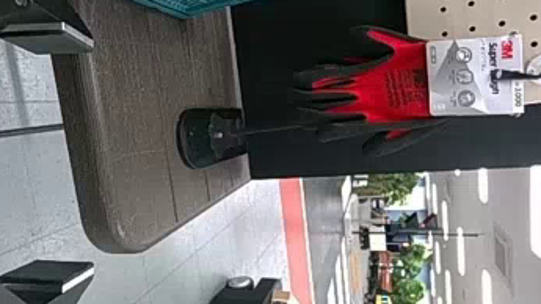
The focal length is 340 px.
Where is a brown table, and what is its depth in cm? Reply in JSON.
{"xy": [138, 126], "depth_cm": 35.0}
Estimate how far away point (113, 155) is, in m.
0.313
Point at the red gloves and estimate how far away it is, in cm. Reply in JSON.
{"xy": [381, 86], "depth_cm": 35.4}
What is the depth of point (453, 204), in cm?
422.2
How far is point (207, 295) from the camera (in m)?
1.886
